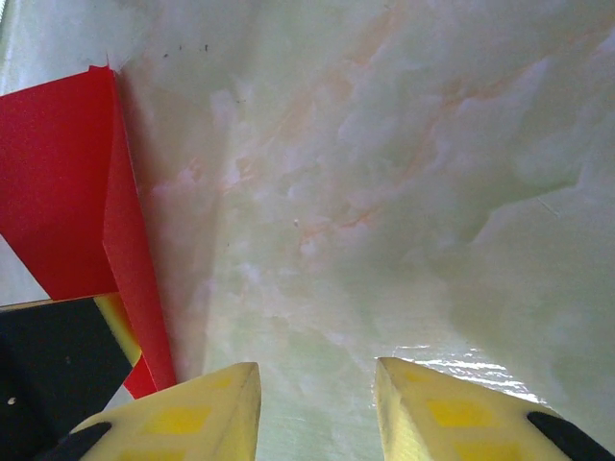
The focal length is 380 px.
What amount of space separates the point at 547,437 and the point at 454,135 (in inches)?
2.75

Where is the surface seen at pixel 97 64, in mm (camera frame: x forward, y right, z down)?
(199, -115, -90)

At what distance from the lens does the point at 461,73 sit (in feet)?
0.31

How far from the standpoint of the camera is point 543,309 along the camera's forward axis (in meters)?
0.09

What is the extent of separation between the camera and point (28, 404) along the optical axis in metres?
0.13

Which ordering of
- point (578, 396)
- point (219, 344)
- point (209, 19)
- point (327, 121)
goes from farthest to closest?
point (219, 344) > point (209, 19) > point (327, 121) > point (578, 396)

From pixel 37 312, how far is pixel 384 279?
12.6 centimetres

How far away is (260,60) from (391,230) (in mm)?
76

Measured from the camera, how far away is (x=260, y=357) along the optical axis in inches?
6.16

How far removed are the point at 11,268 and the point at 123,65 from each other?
277 mm

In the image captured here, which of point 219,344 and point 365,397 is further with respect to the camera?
point 219,344

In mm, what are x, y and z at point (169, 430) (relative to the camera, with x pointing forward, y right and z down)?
(65, -25, 35)

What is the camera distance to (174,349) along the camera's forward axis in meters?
0.20

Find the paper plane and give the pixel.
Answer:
[66,192]

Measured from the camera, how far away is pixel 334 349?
0.433 feet

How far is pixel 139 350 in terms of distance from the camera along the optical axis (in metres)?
0.17

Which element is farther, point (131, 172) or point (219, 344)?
point (131, 172)

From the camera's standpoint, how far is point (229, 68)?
0.466 ft
